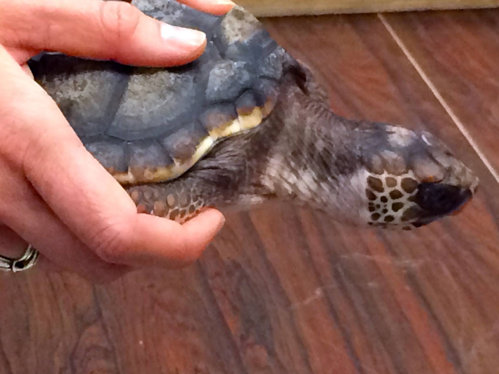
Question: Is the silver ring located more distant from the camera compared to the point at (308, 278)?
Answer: No

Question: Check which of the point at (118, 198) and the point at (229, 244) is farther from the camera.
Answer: The point at (229, 244)

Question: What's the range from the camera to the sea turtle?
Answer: 28.8 cm

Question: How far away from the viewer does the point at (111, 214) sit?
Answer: 25.7 cm

